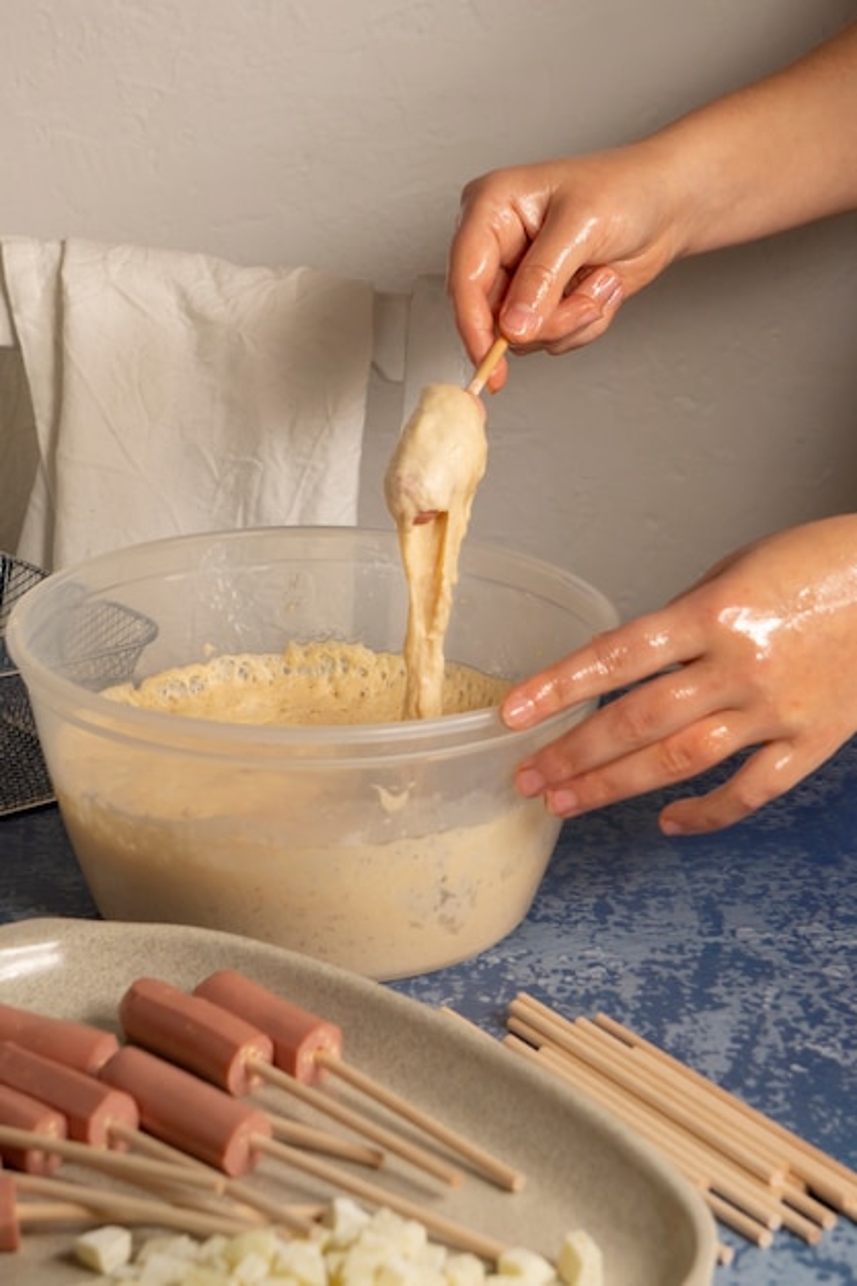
What's the actual width across the hot dog sausage at [190, 1110] (inches)?
1.0 inches
What depth does the camera see the hot dog sausage at [190, 1110] at (inches)?
36.3 inches
I want to know how far the wooden skewer at [693, 1124] is from the camera. In inches, please.
37.9 inches
